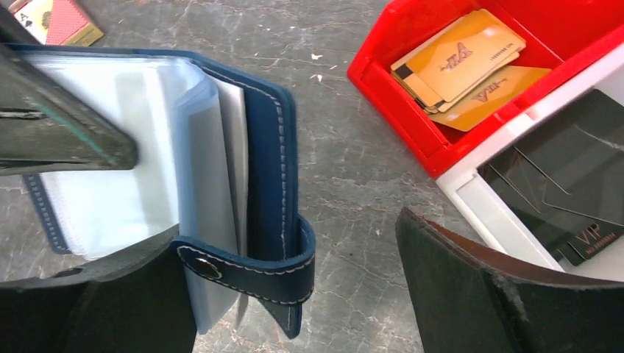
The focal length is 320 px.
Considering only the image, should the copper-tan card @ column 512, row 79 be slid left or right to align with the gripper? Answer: left
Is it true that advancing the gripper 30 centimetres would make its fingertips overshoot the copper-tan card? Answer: yes
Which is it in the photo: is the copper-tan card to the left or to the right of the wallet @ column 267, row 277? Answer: right
